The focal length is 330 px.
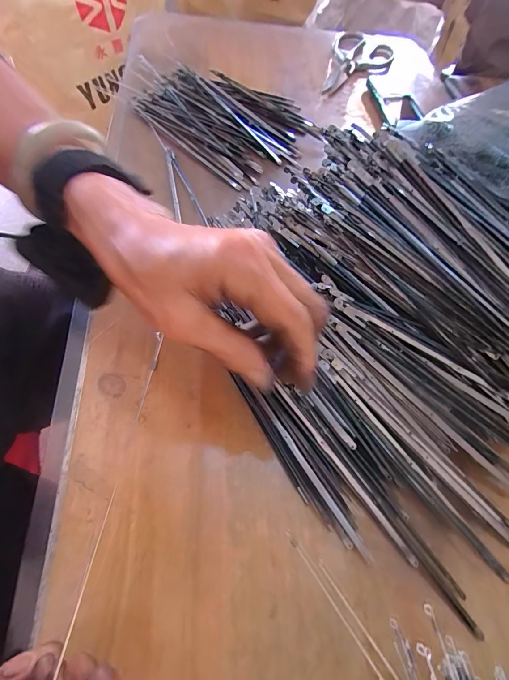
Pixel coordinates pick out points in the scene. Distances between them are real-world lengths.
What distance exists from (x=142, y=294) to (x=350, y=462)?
6.90 inches

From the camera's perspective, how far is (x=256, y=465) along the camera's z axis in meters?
0.234

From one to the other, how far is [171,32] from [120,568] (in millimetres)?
646

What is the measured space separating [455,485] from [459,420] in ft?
0.144

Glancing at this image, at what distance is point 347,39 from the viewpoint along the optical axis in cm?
57.0

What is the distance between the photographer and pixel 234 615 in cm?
19.2

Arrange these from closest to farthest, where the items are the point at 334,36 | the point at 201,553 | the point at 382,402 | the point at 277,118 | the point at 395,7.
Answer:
the point at 201,553 < the point at 382,402 < the point at 277,118 < the point at 334,36 < the point at 395,7

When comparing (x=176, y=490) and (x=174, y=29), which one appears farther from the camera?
(x=174, y=29)

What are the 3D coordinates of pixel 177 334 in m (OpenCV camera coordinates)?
(-0.039, -0.003, 0.168)

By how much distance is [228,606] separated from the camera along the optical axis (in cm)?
19.4

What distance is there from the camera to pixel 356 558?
0.705 feet

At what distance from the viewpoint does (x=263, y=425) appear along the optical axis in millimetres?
242

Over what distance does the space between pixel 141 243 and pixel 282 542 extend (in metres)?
0.200

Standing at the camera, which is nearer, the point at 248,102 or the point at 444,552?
the point at 444,552

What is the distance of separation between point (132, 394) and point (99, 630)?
5.29 inches

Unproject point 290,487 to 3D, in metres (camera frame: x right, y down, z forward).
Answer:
(0.024, 0.101, 0.229)

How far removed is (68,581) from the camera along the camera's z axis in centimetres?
19.2

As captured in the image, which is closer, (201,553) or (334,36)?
(201,553)

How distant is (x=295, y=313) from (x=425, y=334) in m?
0.135

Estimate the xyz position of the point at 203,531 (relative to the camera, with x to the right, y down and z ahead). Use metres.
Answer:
(-0.033, 0.122, 0.214)

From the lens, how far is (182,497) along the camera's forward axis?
22.2 centimetres

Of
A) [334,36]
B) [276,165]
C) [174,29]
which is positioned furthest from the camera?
[334,36]

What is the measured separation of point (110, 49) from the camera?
751 mm
